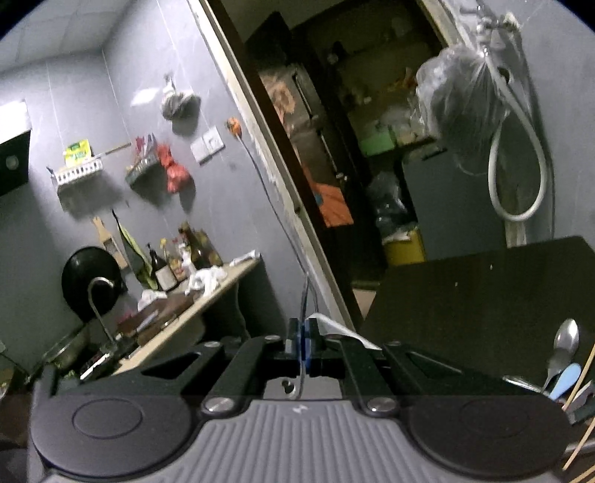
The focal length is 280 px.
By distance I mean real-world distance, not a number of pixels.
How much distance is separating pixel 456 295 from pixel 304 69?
5.123ft

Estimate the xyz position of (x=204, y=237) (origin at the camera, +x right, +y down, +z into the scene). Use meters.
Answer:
(-0.452, -0.104, 1.235)

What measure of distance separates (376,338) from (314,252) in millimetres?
628

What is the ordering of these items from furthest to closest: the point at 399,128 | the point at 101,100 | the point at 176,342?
the point at 399,128, the point at 101,100, the point at 176,342

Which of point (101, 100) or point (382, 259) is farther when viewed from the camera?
point (382, 259)

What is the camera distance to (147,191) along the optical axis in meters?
1.27

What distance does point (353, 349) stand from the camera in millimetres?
88

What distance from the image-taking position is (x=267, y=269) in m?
1.16

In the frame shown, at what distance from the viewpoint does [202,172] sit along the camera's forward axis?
3.530 ft

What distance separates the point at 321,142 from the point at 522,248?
1.38 metres

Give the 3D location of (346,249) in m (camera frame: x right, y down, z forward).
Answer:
(0.311, -0.067, 1.891)

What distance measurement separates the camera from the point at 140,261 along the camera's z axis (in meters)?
1.19

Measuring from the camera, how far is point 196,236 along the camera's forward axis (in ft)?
3.94

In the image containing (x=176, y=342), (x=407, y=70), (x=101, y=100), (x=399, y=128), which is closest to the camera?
(x=176, y=342)

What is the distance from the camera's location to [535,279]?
34.4 centimetres

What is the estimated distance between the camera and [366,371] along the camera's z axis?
0.07 m

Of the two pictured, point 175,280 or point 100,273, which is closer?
point 100,273

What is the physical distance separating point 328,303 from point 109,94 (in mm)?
1640

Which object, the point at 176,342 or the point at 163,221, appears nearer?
the point at 176,342

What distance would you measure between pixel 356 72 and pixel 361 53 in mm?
161

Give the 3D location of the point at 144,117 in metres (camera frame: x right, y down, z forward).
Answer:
(-0.776, -0.702, 1.077)

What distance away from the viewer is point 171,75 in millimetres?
897

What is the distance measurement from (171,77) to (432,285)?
1.23 metres
